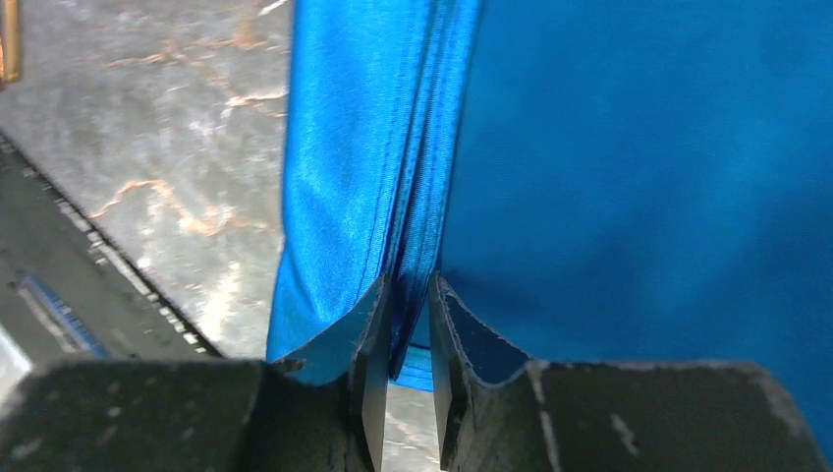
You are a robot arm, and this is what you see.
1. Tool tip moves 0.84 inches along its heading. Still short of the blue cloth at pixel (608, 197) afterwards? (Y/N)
N
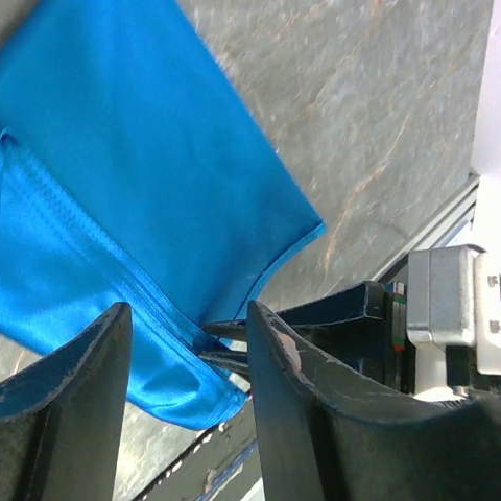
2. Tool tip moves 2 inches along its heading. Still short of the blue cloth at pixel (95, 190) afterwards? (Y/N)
Y
